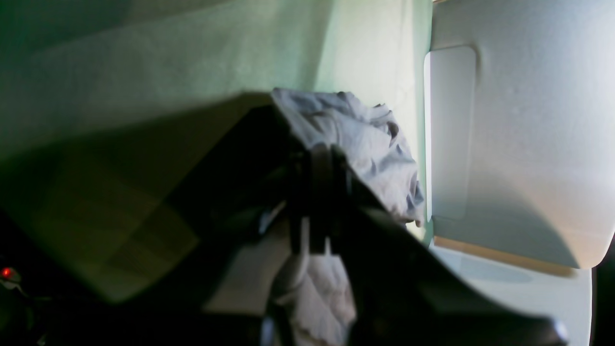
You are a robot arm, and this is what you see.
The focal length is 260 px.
Check the photo: how much farther is the white panel at (519, 134) than the table at (192, 73)? Roughly is fine. Reply in plain English.

Along the optical axis, the white panel at (519, 134) is offset behind the table at (192, 73) by 18 in.

What's the camera depth reading for point (94, 282)? Roughly is fine. Reply in plain English.

Point (94, 282) appears at a camera distance of 6 in.

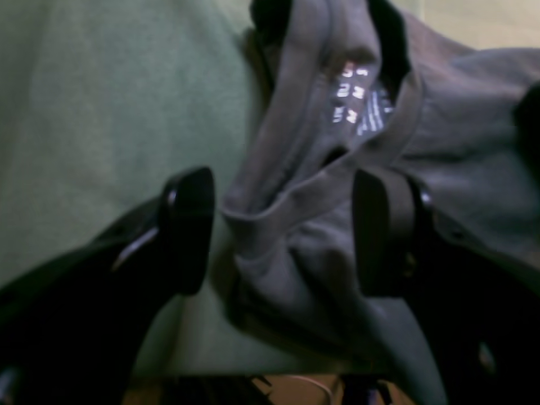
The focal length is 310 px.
What's the camera depth reading for point (284, 171)? Roughly is fine. Reply in plain English.

Point (284, 171) appears at a camera distance of 6 in.

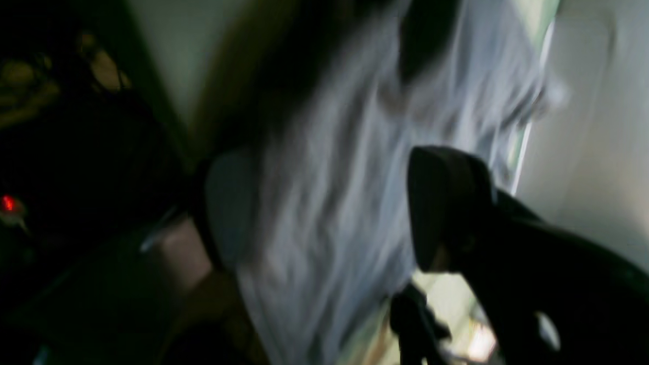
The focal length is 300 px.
What's the camera depth reading for point (610, 222)? Roughly is fine. Reply in plain English.

Point (610, 222) appears at a camera distance of 27 in.

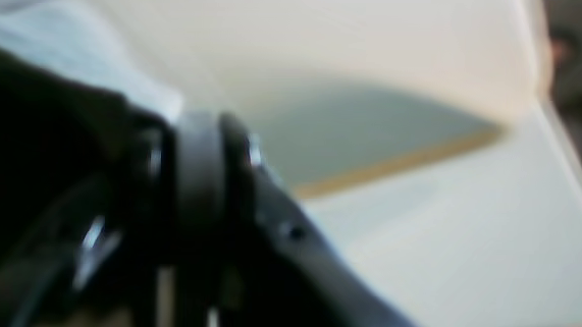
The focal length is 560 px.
What's the camera depth reading for point (199, 22)? Roughly is fine. Reply in plain English.

Point (199, 22) appears at a camera distance of 24 in.

